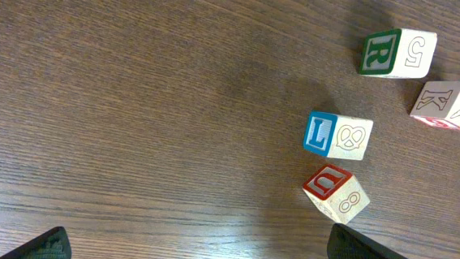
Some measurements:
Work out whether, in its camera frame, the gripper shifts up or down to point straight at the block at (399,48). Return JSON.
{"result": "up"}

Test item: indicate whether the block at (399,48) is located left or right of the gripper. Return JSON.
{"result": "right"}

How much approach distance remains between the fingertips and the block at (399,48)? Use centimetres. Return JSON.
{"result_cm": 11.5}

